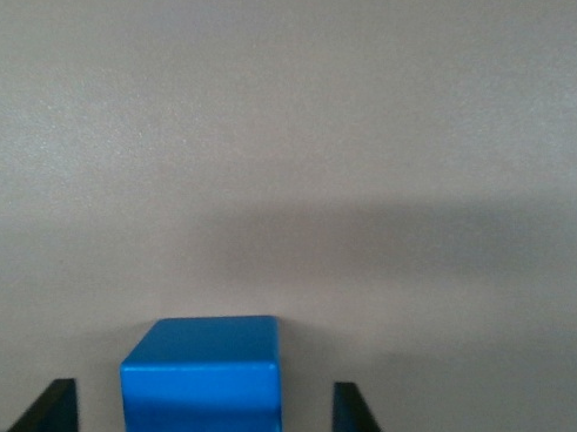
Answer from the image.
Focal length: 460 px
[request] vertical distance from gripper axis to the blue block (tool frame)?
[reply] up by 0.6 inches
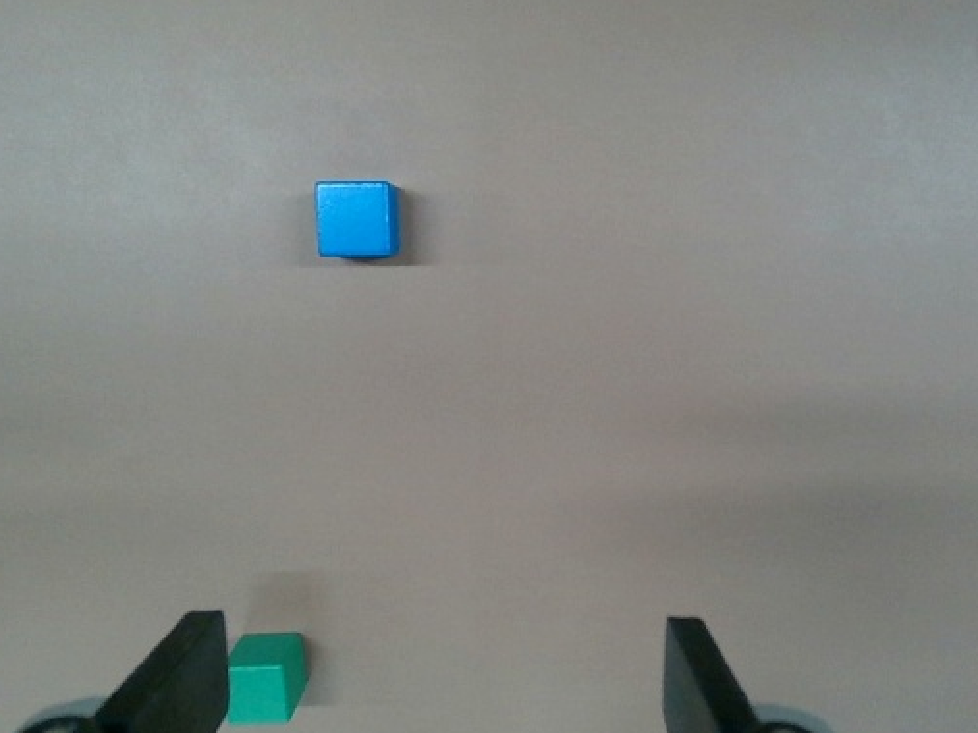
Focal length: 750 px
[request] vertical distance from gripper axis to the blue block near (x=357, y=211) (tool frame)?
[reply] up by 4.8 inches
